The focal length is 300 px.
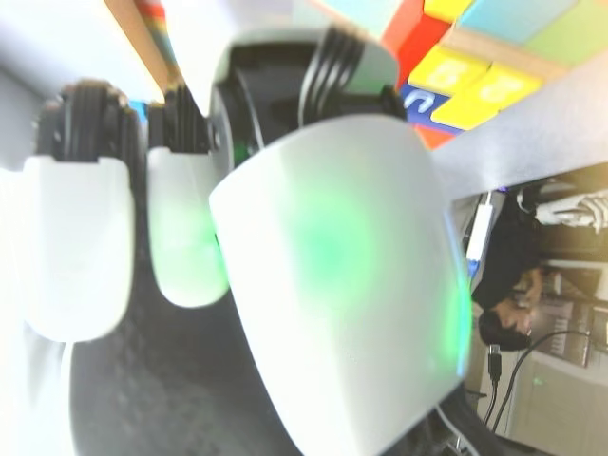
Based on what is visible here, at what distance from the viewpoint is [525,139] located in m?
0.28

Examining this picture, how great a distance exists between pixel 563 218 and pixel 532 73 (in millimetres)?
1135

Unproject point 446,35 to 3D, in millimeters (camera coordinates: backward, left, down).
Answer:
(-125, -61, -90)

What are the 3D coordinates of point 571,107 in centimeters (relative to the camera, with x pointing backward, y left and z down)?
(-21.6, -20.1, -10.4)

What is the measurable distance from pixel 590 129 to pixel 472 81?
17.9cm

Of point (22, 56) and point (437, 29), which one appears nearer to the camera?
point (437, 29)

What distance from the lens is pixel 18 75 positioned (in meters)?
0.30

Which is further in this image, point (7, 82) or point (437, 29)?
point (7, 82)

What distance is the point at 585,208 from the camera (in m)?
0.89

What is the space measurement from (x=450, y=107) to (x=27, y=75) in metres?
0.41

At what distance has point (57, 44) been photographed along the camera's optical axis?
0.765ft

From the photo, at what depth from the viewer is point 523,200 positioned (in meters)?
1.06

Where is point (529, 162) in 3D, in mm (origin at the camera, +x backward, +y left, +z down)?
(-333, -255, -93)

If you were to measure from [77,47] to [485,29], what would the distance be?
0.973 feet

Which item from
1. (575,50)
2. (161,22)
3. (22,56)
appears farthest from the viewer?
(22,56)

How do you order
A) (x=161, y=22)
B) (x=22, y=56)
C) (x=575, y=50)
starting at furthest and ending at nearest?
(x=22, y=56) > (x=161, y=22) > (x=575, y=50)

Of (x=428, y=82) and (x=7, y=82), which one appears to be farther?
(x=7, y=82)

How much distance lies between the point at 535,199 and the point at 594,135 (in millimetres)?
1008

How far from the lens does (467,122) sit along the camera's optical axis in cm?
19.3

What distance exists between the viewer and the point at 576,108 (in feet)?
0.71

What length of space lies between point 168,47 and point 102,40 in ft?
0.22

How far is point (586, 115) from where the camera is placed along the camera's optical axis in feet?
0.72

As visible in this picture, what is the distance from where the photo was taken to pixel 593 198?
2.808ft
